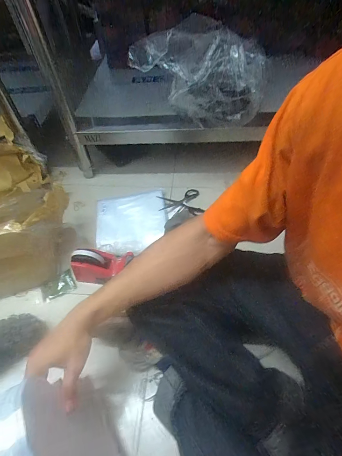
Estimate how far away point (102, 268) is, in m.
0.62
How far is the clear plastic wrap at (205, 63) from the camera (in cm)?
63.3
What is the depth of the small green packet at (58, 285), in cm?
66.8
